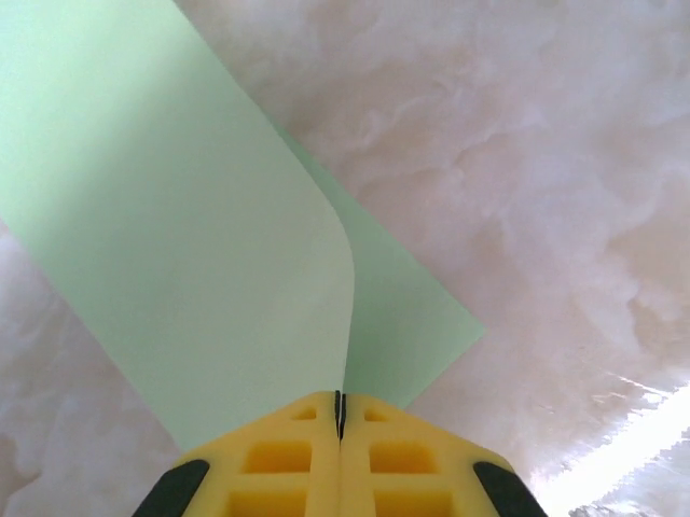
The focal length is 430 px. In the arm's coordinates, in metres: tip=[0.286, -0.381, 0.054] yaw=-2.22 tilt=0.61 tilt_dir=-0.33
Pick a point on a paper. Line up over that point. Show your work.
Paper: at (183, 237)
Going straight down, the gripper lands at: (368, 386)
Error right in the picture ~ -0.067 m
Error up in the picture ~ 0.050 m
Picture right, in the arm's axes = (cos(yaw), sin(yaw)) = (cos(-2.22), sin(-2.22)) = (-0.605, -0.797)
Picture up, in the arm's axes = (-sin(yaw), cos(yaw)) = (0.797, -0.605)
Move = error right * picture right + error up * picture up = -0.067 * (-0.605, -0.797) + 0.050 * (0.797, -0.605) = (0.080, 0.023) m
Target = tip + move = (0.286, -0.381) + (0.080, 0.023) = (0.366, -0.358) m
Distance to move = sqrt(0.080**2 + 0.023**2) = 0.083 m
Already lined up (within 0.02 m)? 0.083 >= 0.02, so no
